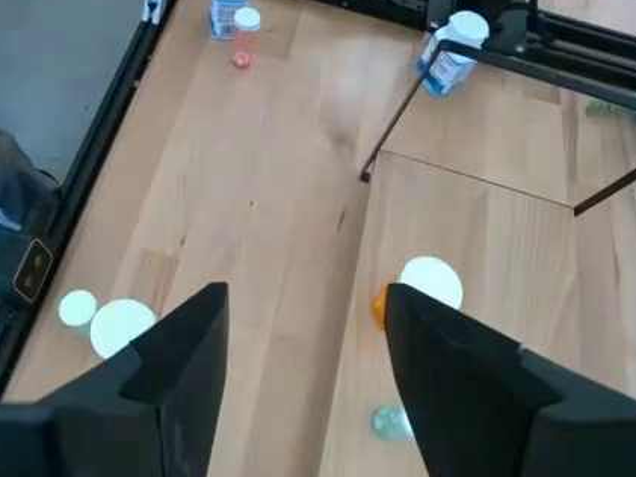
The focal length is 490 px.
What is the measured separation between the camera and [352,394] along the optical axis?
0.38 meters

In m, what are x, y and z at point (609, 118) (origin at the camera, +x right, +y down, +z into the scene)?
(0.349, -0.146, 0.633)

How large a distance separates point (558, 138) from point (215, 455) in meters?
0.51

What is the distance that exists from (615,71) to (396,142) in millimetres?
319

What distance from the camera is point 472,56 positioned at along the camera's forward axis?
0.35 m

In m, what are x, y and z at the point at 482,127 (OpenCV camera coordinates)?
(0.184, -0.126, 0.580)

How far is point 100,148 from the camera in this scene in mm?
454

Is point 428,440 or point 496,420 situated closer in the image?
point 496,420

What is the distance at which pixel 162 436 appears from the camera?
0.06 meters

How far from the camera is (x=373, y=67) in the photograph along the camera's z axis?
0.58m

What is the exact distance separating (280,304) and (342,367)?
8.6cm

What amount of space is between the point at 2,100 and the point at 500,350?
5.235ft

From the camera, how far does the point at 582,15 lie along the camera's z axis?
70.8cm

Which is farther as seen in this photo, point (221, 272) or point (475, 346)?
point (221, 272)

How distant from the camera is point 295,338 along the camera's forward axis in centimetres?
42.8

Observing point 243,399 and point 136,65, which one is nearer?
point 243,399

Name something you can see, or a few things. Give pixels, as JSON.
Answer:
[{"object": "orange bottle", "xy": [426, 286]}]

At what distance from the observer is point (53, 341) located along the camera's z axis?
0.38 meters
